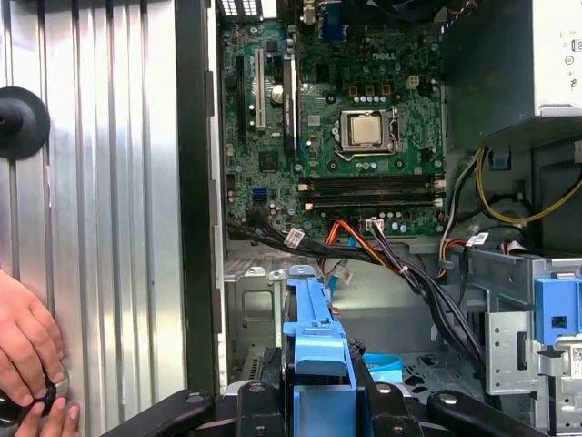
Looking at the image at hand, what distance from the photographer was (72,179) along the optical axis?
1.364 feet

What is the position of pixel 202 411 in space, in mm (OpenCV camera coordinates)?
(-25, 52, 99)

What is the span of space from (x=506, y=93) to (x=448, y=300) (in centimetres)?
18.4

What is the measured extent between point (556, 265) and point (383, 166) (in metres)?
0.19

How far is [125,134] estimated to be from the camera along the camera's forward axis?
41.5cm

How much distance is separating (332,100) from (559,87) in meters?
0.21

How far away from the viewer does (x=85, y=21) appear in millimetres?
414

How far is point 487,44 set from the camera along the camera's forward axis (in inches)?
12.58

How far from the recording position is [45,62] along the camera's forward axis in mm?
414

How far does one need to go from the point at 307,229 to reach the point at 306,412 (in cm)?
28.7

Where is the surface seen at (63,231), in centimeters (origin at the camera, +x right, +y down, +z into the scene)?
(-26.6, 1.0, 41.6)

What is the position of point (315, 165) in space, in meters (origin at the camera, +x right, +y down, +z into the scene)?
(0.026, -0.063, 0.399)

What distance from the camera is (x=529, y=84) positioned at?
265 millimetres

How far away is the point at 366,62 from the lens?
0.40 metres

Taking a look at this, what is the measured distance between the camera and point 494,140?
0.35m

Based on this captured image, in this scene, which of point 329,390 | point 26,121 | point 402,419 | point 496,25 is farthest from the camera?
point 26,121

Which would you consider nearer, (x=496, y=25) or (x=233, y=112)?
(x=496, y=25)

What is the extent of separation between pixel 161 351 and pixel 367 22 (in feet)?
1.38

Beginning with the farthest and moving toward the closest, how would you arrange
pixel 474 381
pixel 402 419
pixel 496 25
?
pixel 474 381 → pixel 496 25 → pixel 402 419

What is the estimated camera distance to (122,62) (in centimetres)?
41.4

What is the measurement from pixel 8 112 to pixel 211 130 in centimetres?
29.6

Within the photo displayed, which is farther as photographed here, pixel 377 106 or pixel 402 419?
pixel 377 106

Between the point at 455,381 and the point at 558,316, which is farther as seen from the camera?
the point at 455,381
